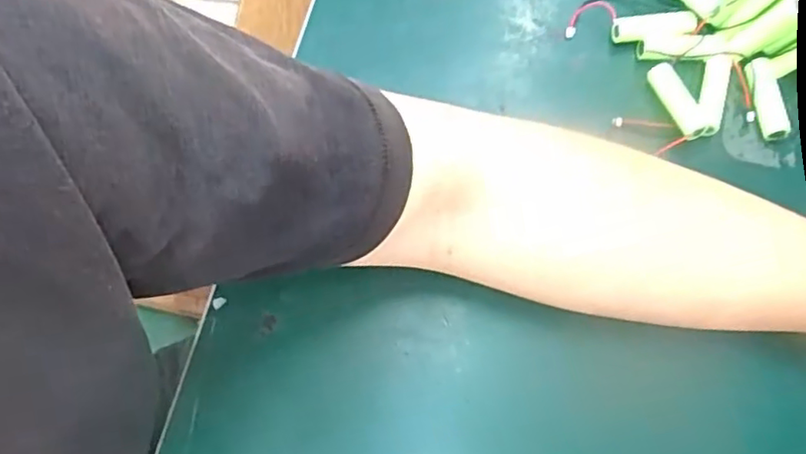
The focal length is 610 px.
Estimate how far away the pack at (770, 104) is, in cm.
37.7
